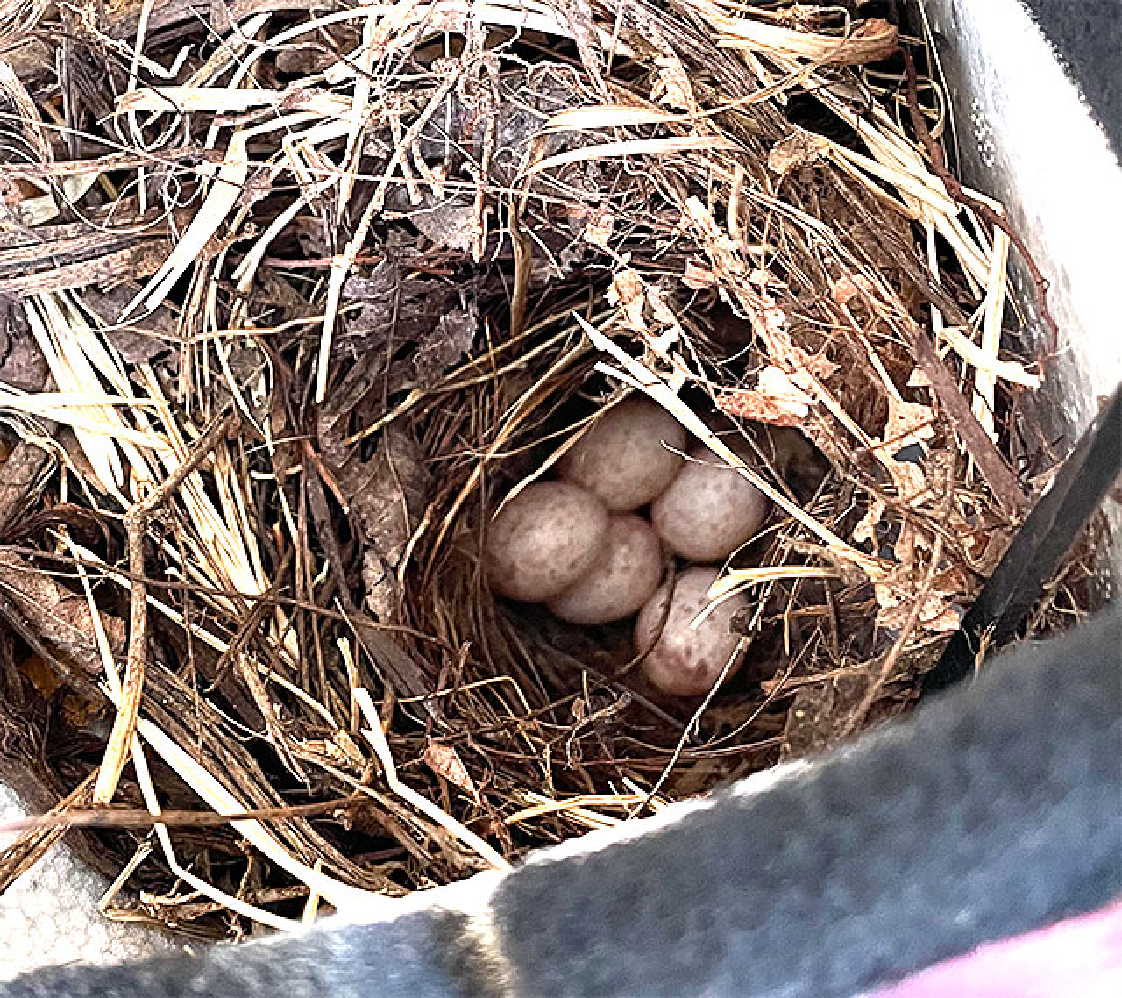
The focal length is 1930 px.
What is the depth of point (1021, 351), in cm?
21.6
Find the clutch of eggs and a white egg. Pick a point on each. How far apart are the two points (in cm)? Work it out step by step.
Clutch of eggs: pixel (626, 548), depth ≈ 25.4 cm
White egg: pixel (684, 642), depth ≈ 24.6 cm
Difference across the image ≈ 1.4 cm
Depth difference = 25.4 − 24.6 = 0.8 cm
Distance = √(difference across the image² + depth difference²) = √(1.4² + 0.8²) = 1.6 cm
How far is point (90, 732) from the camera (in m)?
0.227
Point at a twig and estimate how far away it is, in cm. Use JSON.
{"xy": [139, 607], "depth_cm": 22.3}
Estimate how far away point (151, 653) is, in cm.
22.5
